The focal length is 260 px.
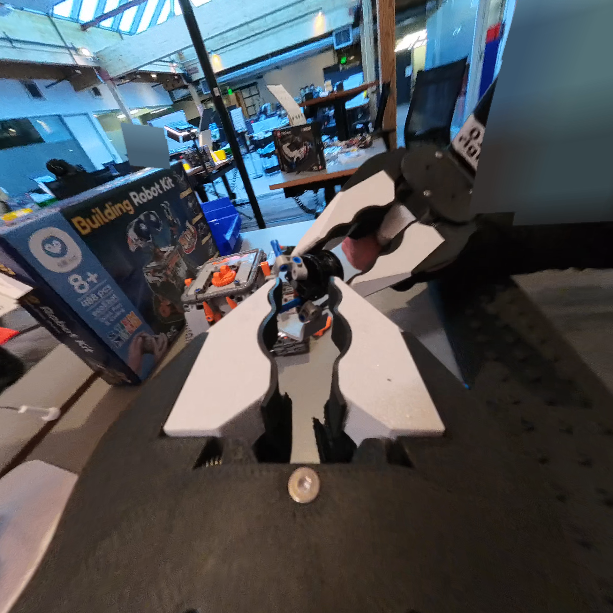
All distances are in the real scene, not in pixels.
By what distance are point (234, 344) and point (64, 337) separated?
0.341 m

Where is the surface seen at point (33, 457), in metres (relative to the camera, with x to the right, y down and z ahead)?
(-0.328, 0.181, 0.309)

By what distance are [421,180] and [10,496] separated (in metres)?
0.503

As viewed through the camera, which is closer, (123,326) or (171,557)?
(171,557)

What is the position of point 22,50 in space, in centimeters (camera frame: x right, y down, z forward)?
(-499.3, -449.9, 452.2)

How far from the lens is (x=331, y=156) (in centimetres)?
184.3

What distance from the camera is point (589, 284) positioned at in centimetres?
120.6

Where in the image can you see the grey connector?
[295, 265]

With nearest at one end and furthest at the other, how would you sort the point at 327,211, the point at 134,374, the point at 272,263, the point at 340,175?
the point at 327,211 → the point at 272,263 → the point at 134,374 → the point at 340,175

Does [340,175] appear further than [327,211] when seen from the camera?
Yes

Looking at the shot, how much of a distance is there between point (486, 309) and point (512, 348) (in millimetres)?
60

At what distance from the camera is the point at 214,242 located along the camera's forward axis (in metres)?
0.553

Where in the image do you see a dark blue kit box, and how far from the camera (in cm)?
(109, 271), 32.2 cm

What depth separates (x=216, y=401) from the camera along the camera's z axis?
0.069m

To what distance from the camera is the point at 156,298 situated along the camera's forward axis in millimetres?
391

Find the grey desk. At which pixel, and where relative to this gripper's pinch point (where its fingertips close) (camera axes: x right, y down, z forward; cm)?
(49, 391), offset (-39.7, 14.8, 24.6)

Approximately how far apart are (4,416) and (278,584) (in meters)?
0.568

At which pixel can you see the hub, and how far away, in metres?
(318, 271), 0.157 metres

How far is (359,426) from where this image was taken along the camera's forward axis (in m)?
0.068

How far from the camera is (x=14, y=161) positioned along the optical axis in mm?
4849

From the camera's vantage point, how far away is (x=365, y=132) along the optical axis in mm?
2621
